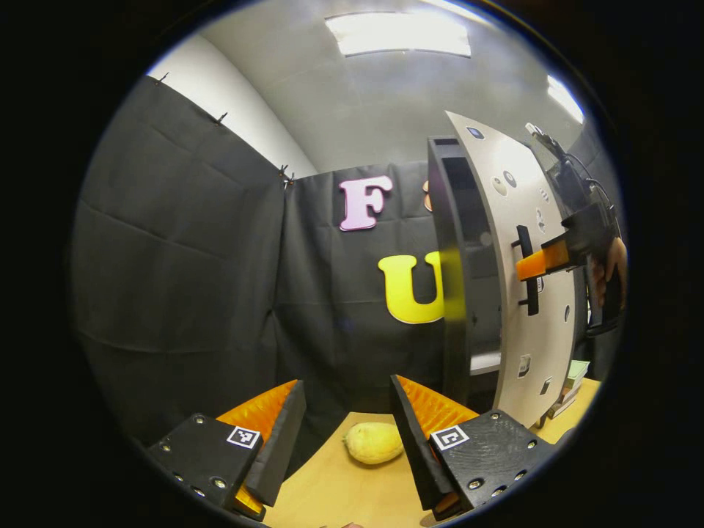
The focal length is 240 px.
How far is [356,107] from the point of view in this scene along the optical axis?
2.14 m

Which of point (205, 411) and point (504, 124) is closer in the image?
point (205, 411)

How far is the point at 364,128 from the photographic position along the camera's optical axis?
2.48 m

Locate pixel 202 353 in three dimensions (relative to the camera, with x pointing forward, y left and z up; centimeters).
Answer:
(79.6, 65.6, -44.8)

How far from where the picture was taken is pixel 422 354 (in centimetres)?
90.3

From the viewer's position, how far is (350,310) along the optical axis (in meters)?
1.06

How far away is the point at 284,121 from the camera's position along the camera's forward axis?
2.46 metres

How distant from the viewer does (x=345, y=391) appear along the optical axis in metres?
0.95

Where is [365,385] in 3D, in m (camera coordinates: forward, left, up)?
(0.934, -0.066, -0.631)

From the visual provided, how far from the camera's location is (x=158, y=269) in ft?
2.33

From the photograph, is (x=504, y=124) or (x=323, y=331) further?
(x=504, y=124)

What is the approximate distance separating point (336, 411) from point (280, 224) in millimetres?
1313

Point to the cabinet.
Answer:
[455, 279]

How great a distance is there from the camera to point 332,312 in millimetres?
1093

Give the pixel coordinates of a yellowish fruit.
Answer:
(374, 442)

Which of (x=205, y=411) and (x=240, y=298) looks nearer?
(x=205, y=411)

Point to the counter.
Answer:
(349, 491)

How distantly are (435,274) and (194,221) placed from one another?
3.787 ft

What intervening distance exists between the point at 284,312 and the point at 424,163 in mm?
1256

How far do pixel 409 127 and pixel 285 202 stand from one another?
6.584 feet
